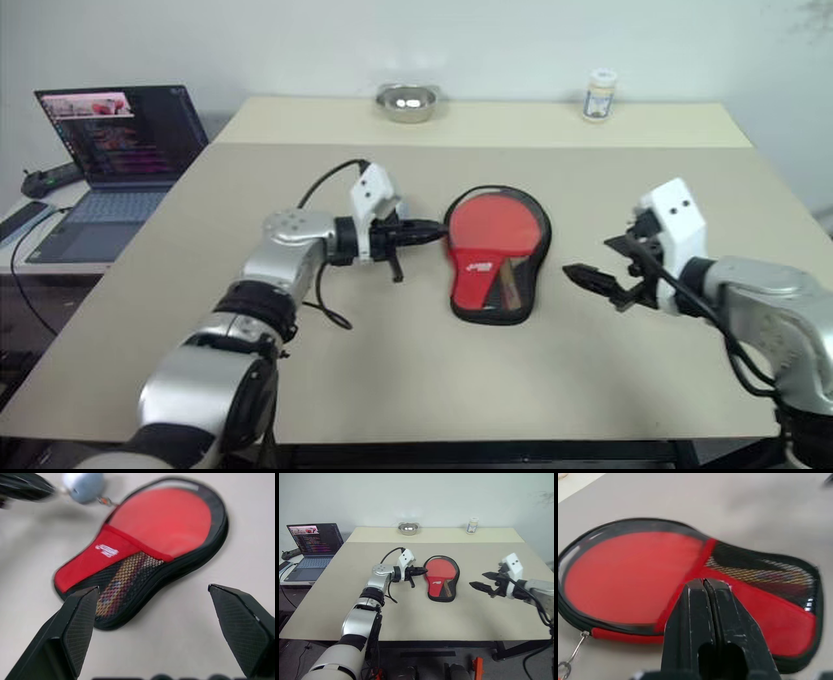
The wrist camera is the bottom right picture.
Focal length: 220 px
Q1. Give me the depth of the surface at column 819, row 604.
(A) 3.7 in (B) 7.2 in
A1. B

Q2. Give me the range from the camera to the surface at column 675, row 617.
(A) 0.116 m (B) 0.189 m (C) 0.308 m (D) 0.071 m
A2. D

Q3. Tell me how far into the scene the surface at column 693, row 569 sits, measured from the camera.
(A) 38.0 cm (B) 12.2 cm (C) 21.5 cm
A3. C

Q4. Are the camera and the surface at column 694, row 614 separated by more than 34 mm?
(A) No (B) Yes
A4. B

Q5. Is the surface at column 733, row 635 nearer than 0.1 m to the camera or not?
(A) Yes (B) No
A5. A

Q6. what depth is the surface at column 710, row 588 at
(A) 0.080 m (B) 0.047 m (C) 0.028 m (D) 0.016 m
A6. A

